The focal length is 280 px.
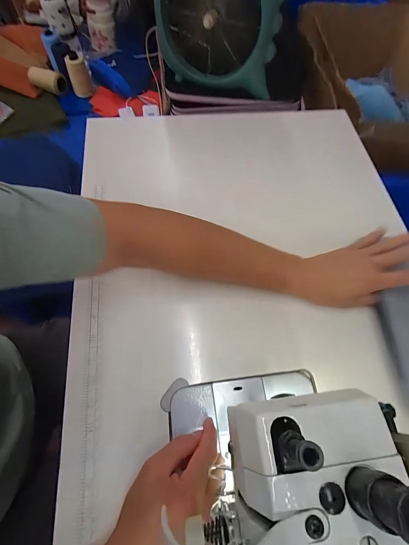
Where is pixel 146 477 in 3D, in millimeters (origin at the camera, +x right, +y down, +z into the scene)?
(-55, 193, 259)

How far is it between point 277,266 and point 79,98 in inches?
37.89

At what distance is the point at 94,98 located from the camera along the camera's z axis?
90.9 cm

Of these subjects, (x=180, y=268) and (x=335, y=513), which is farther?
(x=180, y=268)

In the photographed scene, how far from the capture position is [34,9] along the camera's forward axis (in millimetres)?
1345

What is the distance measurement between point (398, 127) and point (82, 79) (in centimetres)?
92.7

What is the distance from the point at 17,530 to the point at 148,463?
35.4 centimetres

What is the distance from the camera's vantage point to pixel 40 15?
4.350ft

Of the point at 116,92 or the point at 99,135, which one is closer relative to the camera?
the point at 99,135

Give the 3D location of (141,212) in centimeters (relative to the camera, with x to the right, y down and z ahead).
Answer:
(-7.2, -6.9, 31.6)

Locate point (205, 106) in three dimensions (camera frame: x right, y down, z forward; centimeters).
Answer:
(0.3, -35.1, 58.2)

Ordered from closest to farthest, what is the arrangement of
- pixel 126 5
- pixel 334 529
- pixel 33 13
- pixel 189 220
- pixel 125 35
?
pixel 334 529 → pixel 189 220 → pixel 125 35 → pixel 126 5 → pixel 33 13

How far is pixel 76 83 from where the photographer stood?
2.938 feet

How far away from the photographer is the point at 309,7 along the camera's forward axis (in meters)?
0.887

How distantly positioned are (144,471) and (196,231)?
0.837 ft

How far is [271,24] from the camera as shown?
0.527 metres

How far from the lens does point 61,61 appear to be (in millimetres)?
875

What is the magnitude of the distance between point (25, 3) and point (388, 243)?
200.2cm

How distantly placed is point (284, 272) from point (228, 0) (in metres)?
0.611

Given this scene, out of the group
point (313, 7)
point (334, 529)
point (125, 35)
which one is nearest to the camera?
point (334, 529)

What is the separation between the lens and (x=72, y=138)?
0.844 metres

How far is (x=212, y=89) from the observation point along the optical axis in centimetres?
60.9

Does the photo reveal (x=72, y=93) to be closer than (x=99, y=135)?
No
